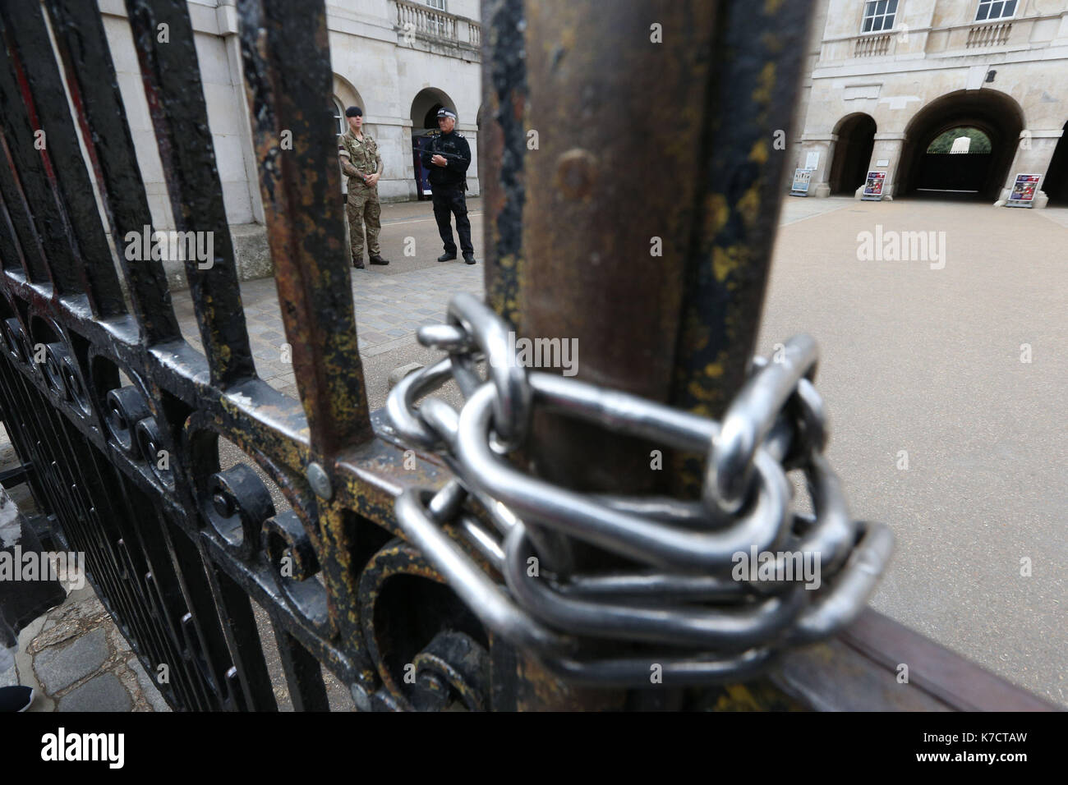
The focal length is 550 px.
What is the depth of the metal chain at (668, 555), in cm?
32.0
